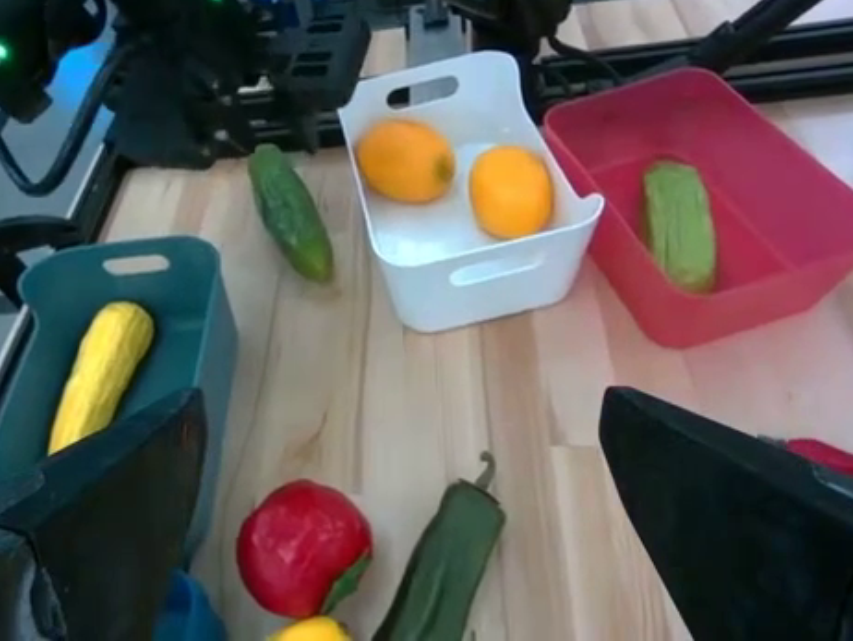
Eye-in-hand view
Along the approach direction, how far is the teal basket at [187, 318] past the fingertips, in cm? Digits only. 31.8
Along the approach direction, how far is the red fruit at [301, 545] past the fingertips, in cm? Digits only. 13.1
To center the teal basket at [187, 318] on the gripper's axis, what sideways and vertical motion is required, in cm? 13.1 left and 9.8 down
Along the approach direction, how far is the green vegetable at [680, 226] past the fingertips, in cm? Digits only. 28.2
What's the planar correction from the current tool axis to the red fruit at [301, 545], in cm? 3.3 left and 14.3 down
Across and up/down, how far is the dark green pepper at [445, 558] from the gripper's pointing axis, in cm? 3.7 right and 15.9 down
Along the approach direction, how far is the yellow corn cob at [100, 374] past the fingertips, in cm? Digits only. 26.0
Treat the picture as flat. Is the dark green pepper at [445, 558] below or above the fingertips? below
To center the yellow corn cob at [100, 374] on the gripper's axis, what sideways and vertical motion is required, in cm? 17.6 left and 11.6 down
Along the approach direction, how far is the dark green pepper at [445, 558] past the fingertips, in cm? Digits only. 14.0
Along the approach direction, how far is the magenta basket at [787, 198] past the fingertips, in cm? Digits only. 28.7
